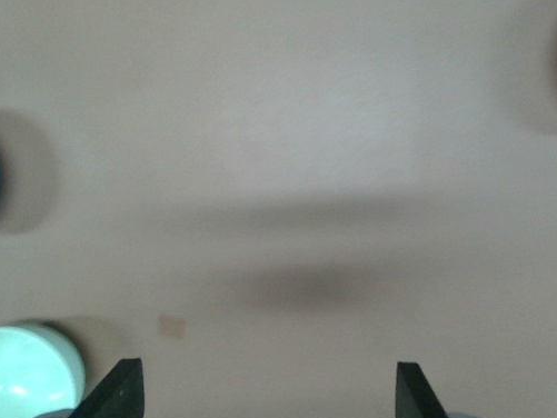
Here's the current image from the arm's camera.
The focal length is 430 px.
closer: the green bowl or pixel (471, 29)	pixel (471, 29)
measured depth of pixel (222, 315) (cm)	47.1
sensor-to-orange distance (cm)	no orange in this image
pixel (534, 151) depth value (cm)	41.6
